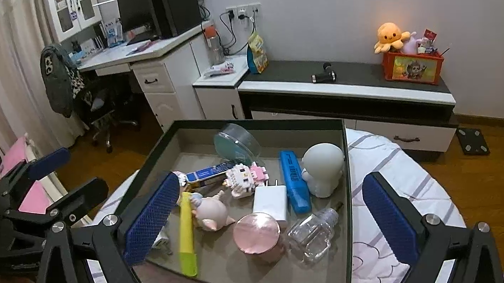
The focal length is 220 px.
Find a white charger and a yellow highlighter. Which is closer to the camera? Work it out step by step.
White charger: pixel (270, 202), depth ~ 23.8 cm
Yellow highlighter: pixel (187, 234), depth ~ 20.3 cm
Compare the depths: 20.3 < 23.8
Closer: yellow highlighter
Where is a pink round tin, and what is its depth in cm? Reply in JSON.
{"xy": [258, 234], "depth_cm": 18.2}
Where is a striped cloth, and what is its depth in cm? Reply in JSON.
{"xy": [380, 259], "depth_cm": 17.4}
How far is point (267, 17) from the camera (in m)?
1.260
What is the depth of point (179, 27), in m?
1.157
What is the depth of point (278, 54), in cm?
138.7
